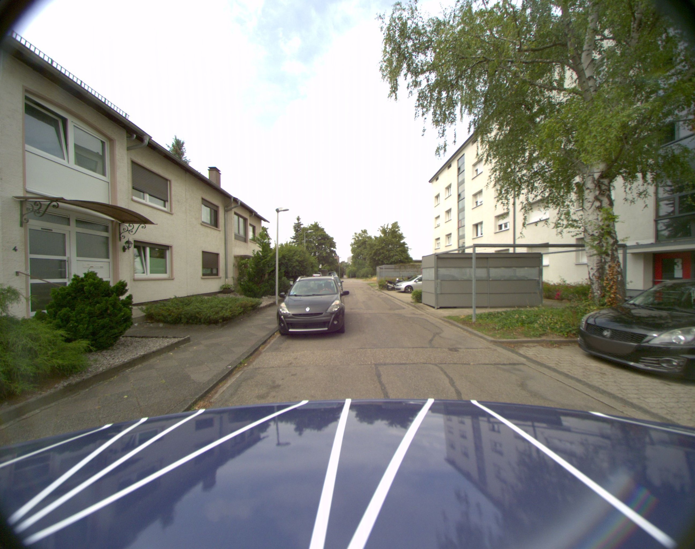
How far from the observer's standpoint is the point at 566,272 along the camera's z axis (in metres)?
13.2

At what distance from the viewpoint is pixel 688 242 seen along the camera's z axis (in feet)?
27.9

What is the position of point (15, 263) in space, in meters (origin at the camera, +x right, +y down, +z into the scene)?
(-6.74, -0.28, 4.93)

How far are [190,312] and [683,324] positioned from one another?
968 cm

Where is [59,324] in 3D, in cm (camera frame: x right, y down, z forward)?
(-422, 68, 356)

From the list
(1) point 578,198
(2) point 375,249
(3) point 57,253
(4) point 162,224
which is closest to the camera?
(3) point 57,253

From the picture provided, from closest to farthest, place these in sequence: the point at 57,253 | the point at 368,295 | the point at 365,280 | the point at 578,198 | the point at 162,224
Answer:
the point at 57,253 → the point at 578,198 → the point at 162,224 → the point at 368,295 → the point at 365,280

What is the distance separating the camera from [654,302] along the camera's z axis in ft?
14.9

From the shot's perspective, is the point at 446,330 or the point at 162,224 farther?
the point at 162,224

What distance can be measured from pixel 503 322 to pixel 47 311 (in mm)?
9461

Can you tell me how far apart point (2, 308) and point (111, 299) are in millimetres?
1278

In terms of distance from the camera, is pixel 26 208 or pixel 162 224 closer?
pixel 26 208

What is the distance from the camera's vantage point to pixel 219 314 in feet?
22.3

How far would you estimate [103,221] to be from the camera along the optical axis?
22.2ft

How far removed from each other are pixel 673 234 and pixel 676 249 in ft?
9.01

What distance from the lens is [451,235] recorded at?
27133 mm

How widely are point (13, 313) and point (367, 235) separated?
2266 inches

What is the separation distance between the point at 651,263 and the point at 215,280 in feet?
66.0

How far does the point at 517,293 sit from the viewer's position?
1001cm

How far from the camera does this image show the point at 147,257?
11.2 metres

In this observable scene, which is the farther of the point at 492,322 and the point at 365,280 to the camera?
the point at 365,280

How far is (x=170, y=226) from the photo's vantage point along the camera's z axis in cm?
1031

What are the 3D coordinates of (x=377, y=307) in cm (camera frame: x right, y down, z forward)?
(139, 149, 1188)
